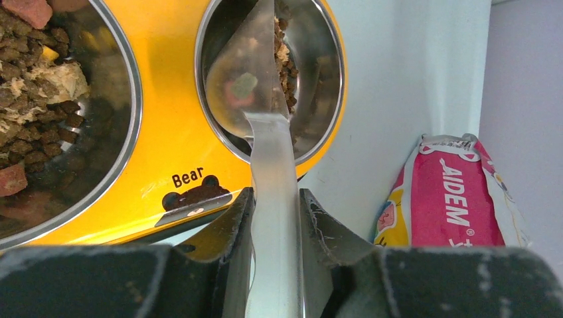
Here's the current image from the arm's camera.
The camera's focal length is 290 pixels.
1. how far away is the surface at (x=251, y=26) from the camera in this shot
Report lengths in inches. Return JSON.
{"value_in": 6.2}
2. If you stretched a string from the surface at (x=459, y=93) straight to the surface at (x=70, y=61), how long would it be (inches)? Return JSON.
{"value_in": 24.1}
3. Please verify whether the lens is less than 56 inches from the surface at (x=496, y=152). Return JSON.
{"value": true}
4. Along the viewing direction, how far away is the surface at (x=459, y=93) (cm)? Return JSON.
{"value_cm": 55.0}
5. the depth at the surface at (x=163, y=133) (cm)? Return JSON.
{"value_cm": 15.8}
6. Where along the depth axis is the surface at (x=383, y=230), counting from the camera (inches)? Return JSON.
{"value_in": 14.6}
